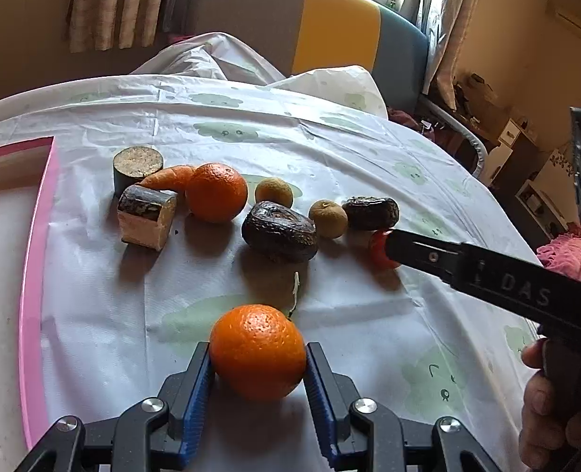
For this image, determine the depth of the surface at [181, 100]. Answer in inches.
12.1 in
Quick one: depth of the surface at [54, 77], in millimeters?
686 mm
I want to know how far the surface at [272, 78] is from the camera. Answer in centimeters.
68.6 cm
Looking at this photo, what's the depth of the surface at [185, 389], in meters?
0.075 m
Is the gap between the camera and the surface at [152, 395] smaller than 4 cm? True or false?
false
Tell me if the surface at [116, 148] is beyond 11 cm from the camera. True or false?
true
